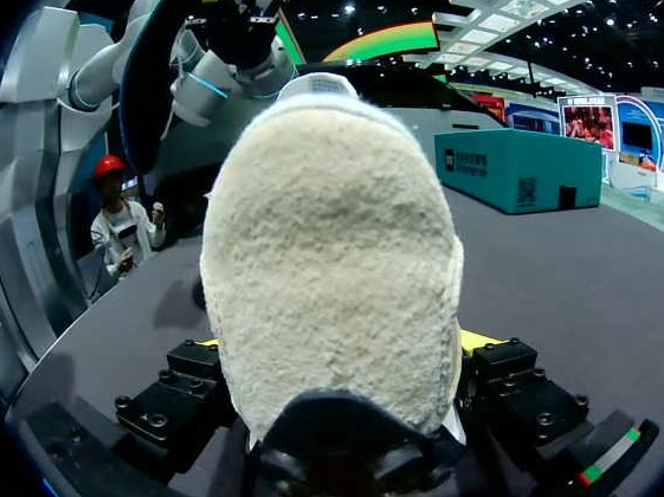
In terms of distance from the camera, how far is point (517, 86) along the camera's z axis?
14.571ft

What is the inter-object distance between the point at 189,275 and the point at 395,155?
12.39 inches

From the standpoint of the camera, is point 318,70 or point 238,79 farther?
point 318,70

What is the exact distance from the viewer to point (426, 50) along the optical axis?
4331 mm

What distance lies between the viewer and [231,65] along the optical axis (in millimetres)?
284

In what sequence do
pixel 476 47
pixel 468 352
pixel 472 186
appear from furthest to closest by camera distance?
pixel 476 47, pixel 472 186, pixel 468 352

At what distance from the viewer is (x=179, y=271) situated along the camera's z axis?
30.3cm

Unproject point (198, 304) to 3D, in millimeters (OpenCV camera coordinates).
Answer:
(-132, 56, 218)

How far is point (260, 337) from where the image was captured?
2.05 inches

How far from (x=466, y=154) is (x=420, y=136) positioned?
2.165 metres

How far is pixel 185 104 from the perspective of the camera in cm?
39.0

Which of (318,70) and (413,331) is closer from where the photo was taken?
(413,331)

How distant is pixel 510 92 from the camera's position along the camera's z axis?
179.14 inches

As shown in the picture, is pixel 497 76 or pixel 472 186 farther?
pixel 497 76

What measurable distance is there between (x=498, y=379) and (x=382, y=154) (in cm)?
7.6

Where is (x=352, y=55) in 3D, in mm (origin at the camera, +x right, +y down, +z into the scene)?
(380, -4443, 4512)

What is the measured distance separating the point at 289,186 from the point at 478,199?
49.4 cm

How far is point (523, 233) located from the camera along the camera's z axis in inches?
10.24

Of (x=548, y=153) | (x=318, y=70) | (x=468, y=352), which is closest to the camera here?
(x=468, y=352)

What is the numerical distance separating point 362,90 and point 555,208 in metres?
2.424

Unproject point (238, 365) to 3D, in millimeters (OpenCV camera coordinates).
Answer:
(-23, 28, 54)

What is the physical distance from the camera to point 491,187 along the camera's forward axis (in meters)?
0.372

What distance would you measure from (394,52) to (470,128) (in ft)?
13.020
